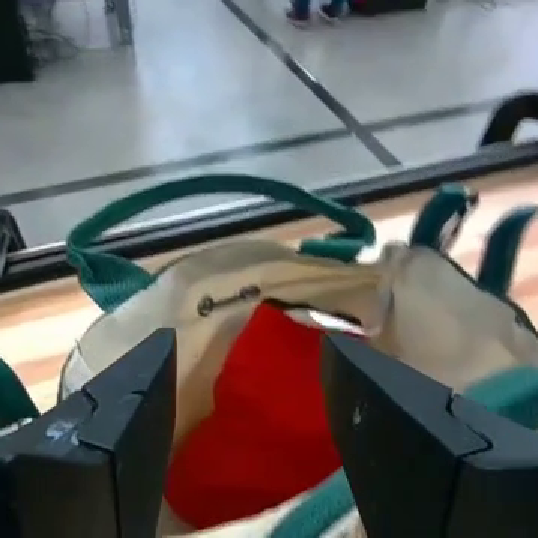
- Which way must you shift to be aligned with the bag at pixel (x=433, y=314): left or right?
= right
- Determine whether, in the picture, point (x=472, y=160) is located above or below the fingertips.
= above
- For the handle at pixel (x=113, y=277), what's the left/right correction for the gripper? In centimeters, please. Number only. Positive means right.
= -4.8
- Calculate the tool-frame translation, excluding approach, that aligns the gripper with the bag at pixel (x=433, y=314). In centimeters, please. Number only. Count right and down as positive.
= 9.7, 4.0
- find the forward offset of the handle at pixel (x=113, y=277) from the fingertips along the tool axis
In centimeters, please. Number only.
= 9.8
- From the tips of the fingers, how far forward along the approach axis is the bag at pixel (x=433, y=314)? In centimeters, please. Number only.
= 10.9
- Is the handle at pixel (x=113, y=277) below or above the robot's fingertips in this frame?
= above
